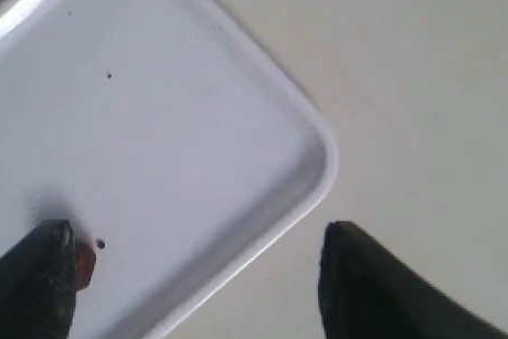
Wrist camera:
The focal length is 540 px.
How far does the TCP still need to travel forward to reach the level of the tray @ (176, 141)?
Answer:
16.0 centimeters
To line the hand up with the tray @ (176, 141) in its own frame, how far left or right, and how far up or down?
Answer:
0.9 centimeters left and 4.4 centimeters down
